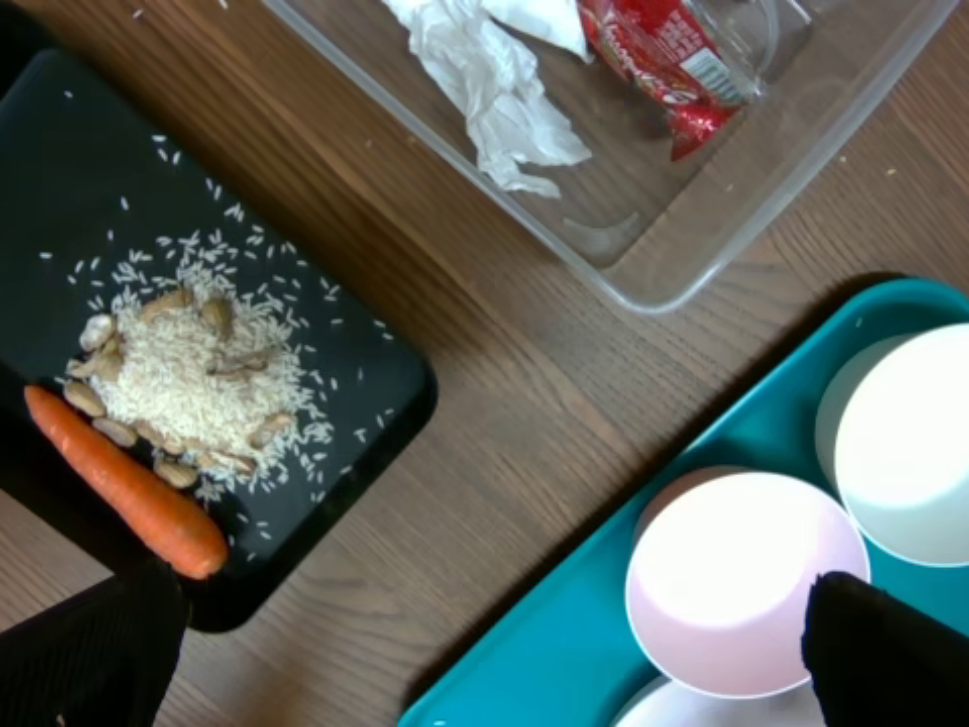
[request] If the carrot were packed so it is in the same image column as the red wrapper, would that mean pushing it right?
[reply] yes
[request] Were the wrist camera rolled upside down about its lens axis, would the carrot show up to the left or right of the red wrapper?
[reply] right
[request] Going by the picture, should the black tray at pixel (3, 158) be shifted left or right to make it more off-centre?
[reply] left
